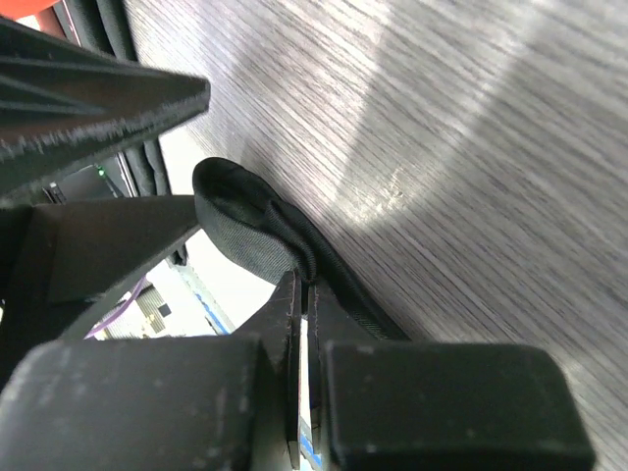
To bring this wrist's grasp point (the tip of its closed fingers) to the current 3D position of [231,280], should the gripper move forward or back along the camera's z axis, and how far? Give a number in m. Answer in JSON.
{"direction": "forward", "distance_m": 0.141}

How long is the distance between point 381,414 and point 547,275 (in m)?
0.060

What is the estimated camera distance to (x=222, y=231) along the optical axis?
0.497 feet

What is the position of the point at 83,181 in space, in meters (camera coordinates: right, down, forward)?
(-0.288, -0.067, 0.474)

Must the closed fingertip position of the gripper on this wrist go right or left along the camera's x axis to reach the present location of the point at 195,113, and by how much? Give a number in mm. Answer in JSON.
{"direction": "left", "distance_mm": 39}

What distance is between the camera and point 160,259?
0.553 ft

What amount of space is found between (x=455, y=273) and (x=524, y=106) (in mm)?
44

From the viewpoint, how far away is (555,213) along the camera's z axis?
6.7 cm

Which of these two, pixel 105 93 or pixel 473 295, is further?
pixel 105 93

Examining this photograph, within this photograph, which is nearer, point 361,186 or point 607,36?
point 607,36

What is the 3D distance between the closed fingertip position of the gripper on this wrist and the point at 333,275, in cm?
1.3

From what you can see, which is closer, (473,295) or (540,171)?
(540,171)

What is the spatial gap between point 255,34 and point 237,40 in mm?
11

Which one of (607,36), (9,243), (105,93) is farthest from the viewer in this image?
(9,243)

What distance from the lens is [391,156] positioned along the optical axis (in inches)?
3.65

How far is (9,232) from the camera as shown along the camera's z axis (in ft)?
0.497

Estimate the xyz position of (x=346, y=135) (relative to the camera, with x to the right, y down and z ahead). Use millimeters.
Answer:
(8, -26, 102)

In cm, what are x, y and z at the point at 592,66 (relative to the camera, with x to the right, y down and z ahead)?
(3.9, -2.4, 5.3)

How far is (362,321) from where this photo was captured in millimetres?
136

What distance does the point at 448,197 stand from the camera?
0.085 metres

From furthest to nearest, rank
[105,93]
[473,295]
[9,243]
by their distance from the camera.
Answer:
[9,243], [105,93], [473,295]

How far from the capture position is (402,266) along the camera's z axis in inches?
4.36

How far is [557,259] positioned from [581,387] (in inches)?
1.26

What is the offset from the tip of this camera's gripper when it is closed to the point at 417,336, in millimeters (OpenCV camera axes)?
(36, 14, -26)

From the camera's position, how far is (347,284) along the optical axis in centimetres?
13.6

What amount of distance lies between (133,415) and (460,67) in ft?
0.233

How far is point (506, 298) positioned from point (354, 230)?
0.049 meters
